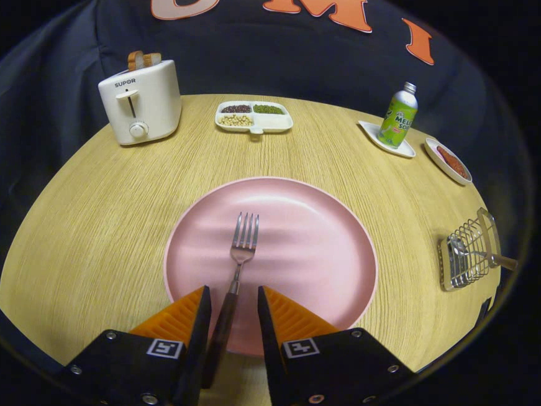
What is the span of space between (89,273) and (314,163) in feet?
1.211

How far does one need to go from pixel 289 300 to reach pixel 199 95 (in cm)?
66.6

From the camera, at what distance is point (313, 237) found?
0.221 metres

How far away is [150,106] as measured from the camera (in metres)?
0.261

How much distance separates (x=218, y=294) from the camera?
6.41 inches

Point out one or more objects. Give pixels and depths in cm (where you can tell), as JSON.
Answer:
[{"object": "pink plate", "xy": [304, 237], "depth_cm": 21.9}, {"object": "wire cutlery holder", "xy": [466, 259]}, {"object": "divided tray", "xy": [254, 118], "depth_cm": 38.2}, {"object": "fork", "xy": [242, 244], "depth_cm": 20.3}, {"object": "bottle", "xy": [398, 115]}, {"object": "small dish", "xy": [407, 150]}]

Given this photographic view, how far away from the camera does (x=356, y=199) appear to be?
28.0 cm

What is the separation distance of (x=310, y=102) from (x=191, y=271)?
615 millimetres

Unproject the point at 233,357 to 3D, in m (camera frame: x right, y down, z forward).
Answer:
(-0.023, 0.151, 0.123)

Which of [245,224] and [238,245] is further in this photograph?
[245,224]

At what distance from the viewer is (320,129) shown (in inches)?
16.57

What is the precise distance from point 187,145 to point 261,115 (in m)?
0.176

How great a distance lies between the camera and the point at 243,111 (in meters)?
0.416

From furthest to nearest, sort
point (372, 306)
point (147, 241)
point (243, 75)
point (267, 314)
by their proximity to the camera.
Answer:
1. point (243, 75)
2. point (147, 241)
3. point (372, 306)
4. point (267, 314)

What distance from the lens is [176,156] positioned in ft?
0.997

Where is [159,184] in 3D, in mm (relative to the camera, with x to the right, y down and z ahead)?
(-155, -32, 258)

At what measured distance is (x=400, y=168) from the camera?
0.362 metres

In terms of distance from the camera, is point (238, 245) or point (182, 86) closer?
point (238, 245)
